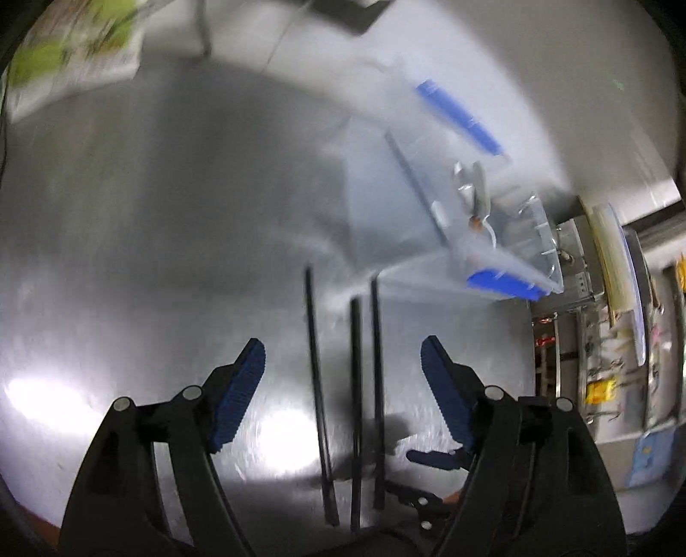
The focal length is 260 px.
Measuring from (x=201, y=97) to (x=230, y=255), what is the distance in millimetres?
213

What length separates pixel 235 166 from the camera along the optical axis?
0.232 meters

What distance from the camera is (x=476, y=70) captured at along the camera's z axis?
0.906 ft

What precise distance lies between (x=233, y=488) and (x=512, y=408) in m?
0.204

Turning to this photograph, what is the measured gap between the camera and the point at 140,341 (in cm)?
14.7

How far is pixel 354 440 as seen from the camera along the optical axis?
220mm

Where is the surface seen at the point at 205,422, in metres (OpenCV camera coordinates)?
(-0.042, 0.044, 0.065)

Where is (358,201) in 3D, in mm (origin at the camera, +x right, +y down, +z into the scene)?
(20, -97, 317)

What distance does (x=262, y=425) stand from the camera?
0.592 feet

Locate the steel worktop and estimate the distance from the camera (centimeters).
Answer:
(128, 239), 15.9 centimeters

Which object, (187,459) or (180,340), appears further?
(180,340)

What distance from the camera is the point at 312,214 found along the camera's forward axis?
0.268 metres

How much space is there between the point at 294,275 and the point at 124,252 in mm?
152

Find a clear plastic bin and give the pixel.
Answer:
[506, 239]

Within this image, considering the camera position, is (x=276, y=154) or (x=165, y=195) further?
(x=276, y=154)

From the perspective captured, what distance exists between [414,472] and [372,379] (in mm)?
142

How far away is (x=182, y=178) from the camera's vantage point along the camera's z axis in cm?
19.8

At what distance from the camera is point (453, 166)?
18.90 inches

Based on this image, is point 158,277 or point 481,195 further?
point 481,195
